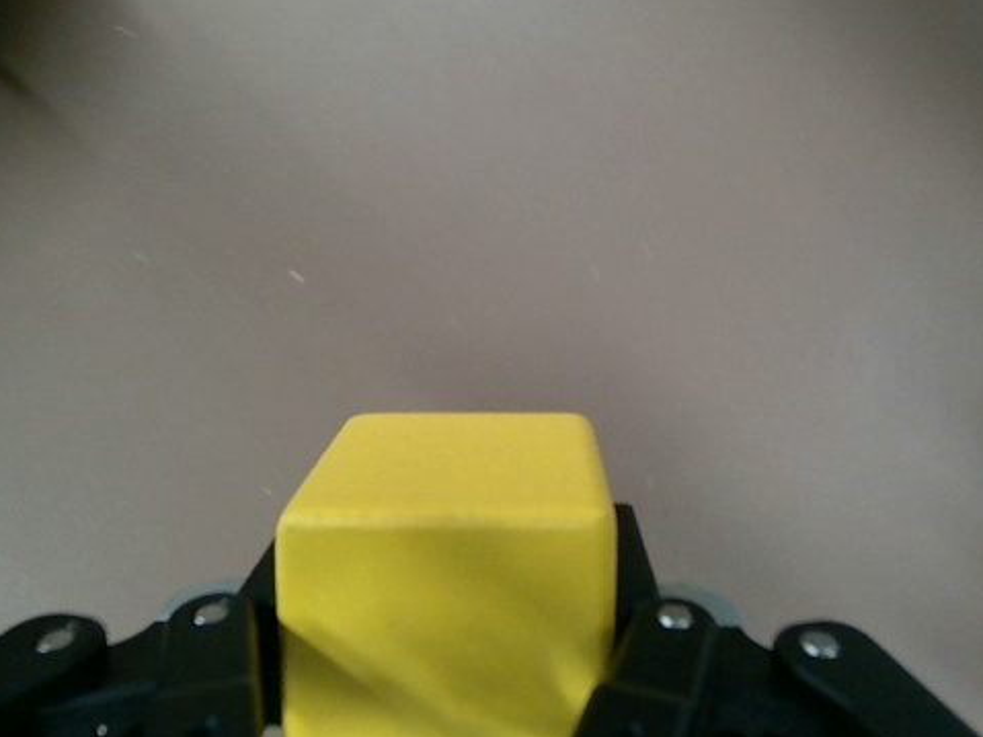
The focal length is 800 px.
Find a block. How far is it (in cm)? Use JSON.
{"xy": [446, 573], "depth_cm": 12.1}
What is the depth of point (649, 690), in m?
0.094
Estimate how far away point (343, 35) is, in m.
0.503
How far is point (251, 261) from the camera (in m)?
0.519
